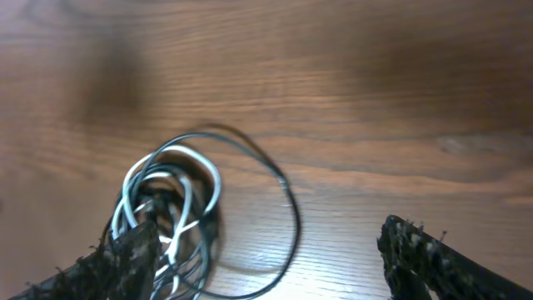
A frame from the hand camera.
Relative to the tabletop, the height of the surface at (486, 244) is 0.0 cm.
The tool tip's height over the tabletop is 15.6 cm.
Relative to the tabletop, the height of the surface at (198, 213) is 1.6 cm.
